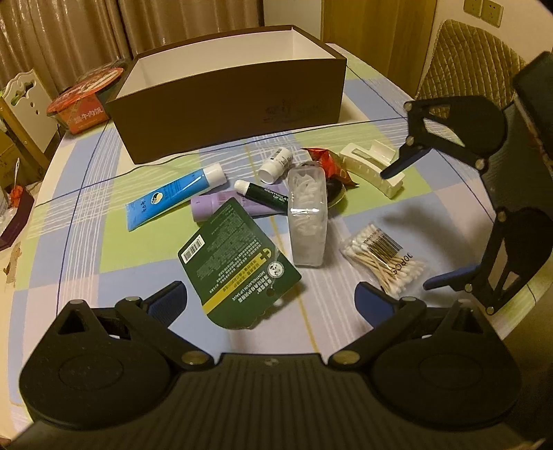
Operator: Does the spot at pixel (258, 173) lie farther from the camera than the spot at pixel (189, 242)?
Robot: Yep.
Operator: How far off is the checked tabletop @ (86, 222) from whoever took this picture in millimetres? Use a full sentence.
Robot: The image puts the checked tabletop @ (86, 222) at a depth of 295 mm.
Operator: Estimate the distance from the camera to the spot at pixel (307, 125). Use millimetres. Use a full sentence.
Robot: The camera sees the spot at pixel (307, 125) at a depth of 383 mm.
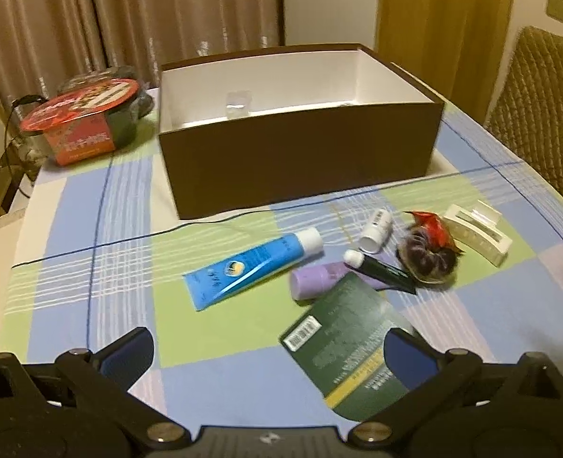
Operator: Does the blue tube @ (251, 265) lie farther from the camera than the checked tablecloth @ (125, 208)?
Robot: Nope.
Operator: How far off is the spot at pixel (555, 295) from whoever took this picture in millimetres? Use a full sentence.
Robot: The image puts the spot at pixel (555, 295) at a depth of 310 mm.
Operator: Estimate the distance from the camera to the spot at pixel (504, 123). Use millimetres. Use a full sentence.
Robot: The camera sees the spot at pixel (504, 123) at a depth of 897 mm.
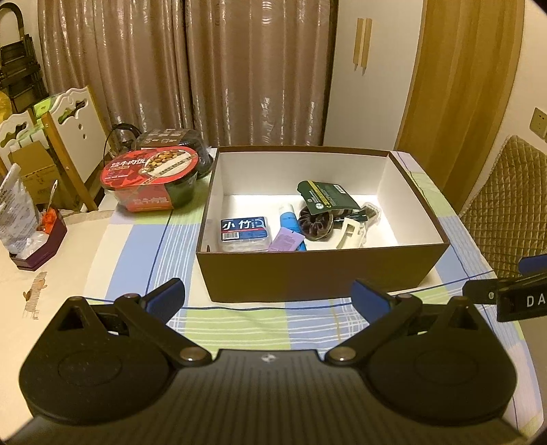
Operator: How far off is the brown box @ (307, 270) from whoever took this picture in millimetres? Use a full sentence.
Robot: The image puts the brown box @ (307, 270) at a depth of 299 mm.
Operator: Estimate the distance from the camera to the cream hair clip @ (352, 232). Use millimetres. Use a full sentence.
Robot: The camera sees the cream hair clip @ (352, 232) at a depth of 422 mm.
